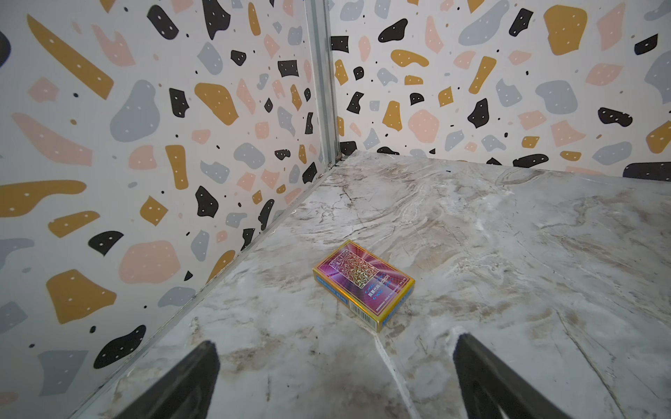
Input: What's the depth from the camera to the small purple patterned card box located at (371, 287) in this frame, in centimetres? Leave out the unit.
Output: 22.8
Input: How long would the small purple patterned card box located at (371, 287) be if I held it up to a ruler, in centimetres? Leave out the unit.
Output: 8.8
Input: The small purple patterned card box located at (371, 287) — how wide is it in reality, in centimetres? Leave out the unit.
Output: 5.9
